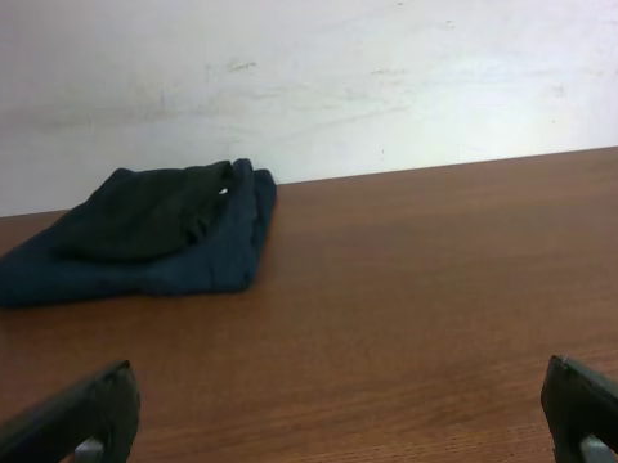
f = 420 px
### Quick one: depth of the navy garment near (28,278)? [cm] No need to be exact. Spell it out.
Thirty-nine centimetres

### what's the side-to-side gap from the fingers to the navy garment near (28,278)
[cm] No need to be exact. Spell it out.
Thirty centimetres to the left

